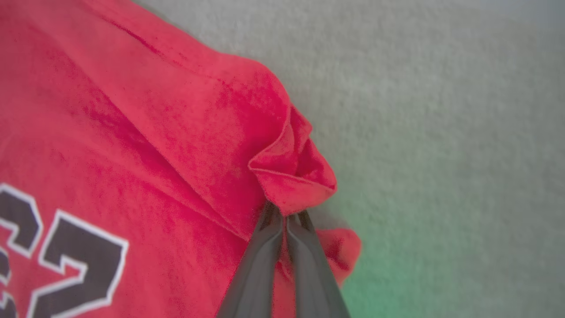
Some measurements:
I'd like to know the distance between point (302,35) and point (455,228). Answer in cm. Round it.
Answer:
15 cm
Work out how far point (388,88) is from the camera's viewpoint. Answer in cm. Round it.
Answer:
14 cm
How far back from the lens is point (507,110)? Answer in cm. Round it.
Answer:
14 cm
